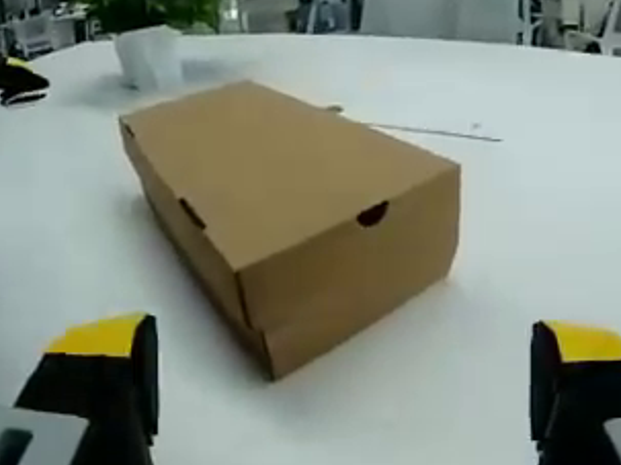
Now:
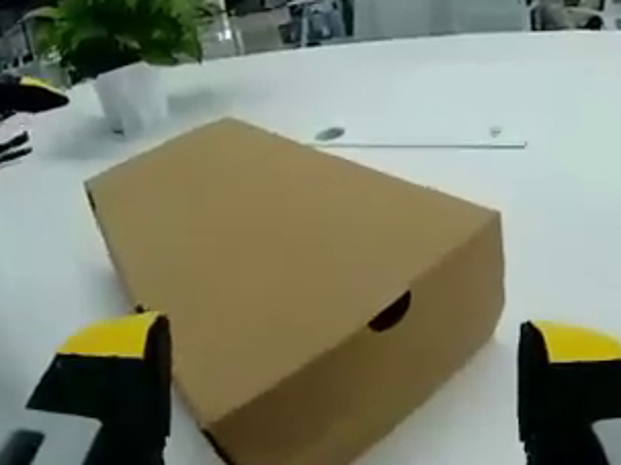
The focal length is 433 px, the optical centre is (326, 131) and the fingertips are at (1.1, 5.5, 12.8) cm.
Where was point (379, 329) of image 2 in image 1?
[363, 224]
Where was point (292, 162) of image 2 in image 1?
[300, 117]
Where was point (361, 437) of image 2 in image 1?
[341, 330]
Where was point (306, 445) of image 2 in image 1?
[299, 313]
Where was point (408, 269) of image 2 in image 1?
[385, 191]
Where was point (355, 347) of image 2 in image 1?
[346, 234]
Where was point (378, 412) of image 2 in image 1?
[357, 306]
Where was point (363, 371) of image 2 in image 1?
[350, 262]
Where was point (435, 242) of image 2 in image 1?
[407, 176]
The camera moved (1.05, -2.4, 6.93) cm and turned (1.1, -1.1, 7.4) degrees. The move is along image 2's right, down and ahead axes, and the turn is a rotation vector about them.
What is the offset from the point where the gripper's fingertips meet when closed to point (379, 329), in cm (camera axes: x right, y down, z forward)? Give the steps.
Same point in image 1: (363, 224)
Lens distortion: too large to triangulate
Estimated depth ≈ 14.9 cm
Right of the camera ≈ 2.0 cm
Down from the camera ≈ 7.4 cm
From the fingertips = (right, down, depth) - fingertips = (2.0, 7.4, 14.9) - (1.1, 5.5, 12.8) = (0.9, 1.9, 2.1) cm
Between the fingers? no
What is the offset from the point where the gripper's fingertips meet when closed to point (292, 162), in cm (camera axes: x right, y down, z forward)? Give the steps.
Same point in image 1: (300, 117)
Lens distortion: small
Corrected for the turn = (300, 117) rotated by (-1.1, 1.1, -7.4) degrees = (307, 128)
Disparity in y = 128 - 162 = -34 px
Pixels from centre = 128 - 131 = -3 px
Depth = (focal length * move down - pixels from centre * move ahead) / disparity = (433 * (-2.4) - (-3) * 6.93) / (-34) = (-1039.2 - (-20.79)) / (-34) = -1018.41 / (-34) = 30.0 cm
Right of the camera = (x - centre x) * depth / focal length = (292 - 326) * 30.0 / 433 = -2.4 cm
Down from the camera = (y - centre y) * depth / focal length = (162 - 131) * 30.0 / 433 = 2.1 cm
From the fingertips = (right, down, depth) - fingertips = (-2.4, 2.1, 30.0) - (1.1, 5.5, 12.8) = (-3.5, -3.4, 17.2) cm
Between the fingers? no
